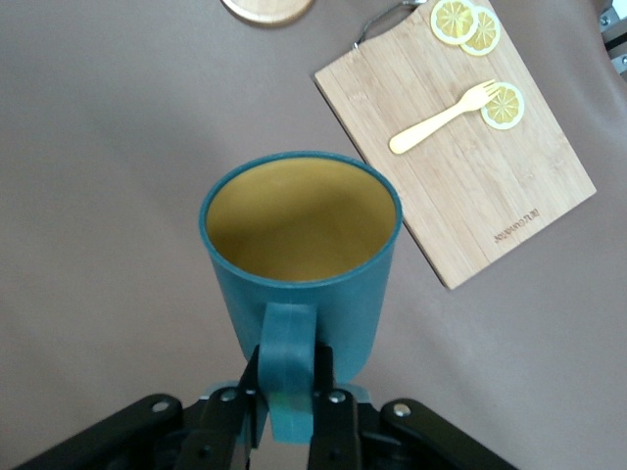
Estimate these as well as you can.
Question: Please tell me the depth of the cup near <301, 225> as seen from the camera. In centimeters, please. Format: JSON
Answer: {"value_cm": 20.5}

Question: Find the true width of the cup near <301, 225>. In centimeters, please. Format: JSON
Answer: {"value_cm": 6.8}

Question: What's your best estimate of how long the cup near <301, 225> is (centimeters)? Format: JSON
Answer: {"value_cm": 11.1}

